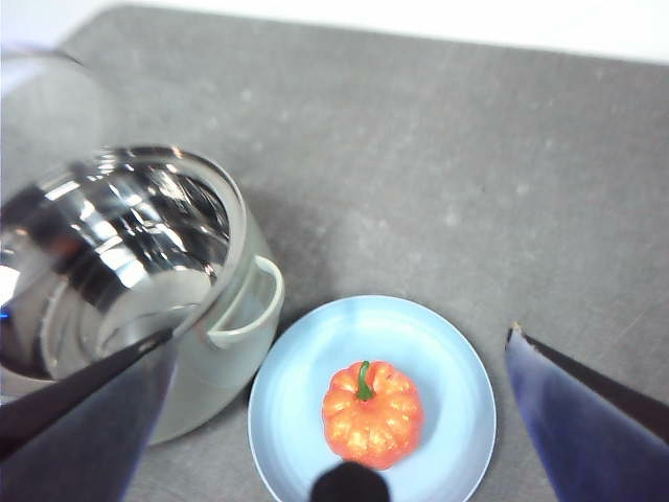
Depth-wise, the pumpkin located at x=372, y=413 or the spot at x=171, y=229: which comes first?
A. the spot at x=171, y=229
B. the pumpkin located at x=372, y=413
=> B
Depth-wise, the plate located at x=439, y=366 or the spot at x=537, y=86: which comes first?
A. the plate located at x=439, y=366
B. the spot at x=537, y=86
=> A
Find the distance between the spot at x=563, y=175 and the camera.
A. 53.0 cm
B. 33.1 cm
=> A
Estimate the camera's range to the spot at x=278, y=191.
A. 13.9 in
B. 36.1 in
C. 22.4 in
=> C
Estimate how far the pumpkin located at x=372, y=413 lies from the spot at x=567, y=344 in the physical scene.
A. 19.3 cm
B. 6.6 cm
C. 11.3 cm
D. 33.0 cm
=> A
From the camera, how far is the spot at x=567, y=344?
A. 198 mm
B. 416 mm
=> B
